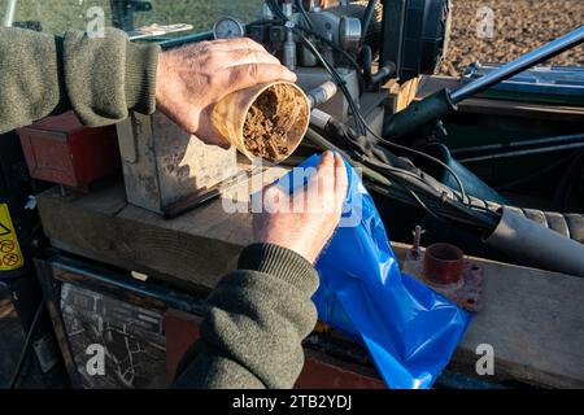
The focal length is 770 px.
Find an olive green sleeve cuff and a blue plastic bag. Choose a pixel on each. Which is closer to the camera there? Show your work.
Olive green sleeve cuff: pixel (280, 265), depth ≈ 84.6 cm
Blue plastic bag: pixel (383, 296), depth ≈ 95.2 cm
Comparison: 84.6 < 95.2
Closer to the camera: olive green sleeve cuff
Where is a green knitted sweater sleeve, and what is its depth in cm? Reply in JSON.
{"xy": [255, 323], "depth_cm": 80.6}
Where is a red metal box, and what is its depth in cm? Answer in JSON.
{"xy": [69, 151], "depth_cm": 109.7}
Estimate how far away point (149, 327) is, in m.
1.136
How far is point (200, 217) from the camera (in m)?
1.093
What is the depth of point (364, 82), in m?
1.536
